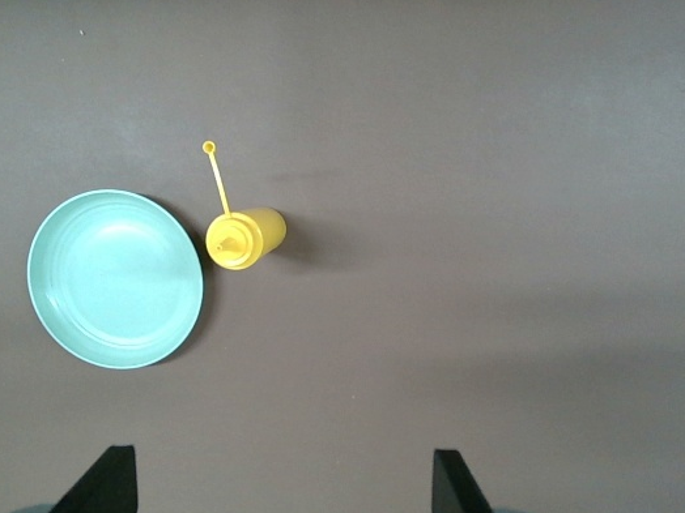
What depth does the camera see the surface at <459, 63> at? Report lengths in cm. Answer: 52.6 cm
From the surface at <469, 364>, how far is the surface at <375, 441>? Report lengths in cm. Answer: 14.0 cm
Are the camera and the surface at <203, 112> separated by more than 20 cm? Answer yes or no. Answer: yes
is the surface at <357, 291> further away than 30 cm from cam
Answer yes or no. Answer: yes
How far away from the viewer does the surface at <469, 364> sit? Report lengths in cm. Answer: 56.2 cm
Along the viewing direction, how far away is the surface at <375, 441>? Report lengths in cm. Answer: 57.6 cm
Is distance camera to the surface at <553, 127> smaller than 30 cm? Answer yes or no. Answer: no
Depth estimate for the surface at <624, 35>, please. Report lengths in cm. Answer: 51.8 cm
